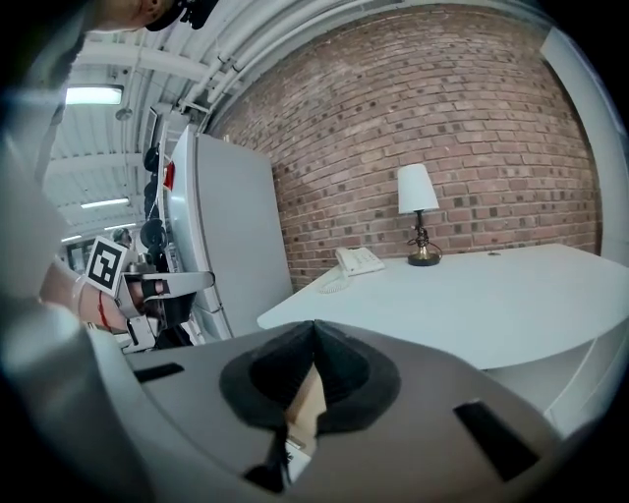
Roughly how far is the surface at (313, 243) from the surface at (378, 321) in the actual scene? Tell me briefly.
The surface at (313, 243) and the surface at (378, 321) are 0.689 meters apart.
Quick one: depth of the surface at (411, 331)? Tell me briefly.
The camera is separated from the surface at (411, 331) by 0.212 meters.
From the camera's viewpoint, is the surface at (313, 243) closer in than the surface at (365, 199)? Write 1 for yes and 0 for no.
0
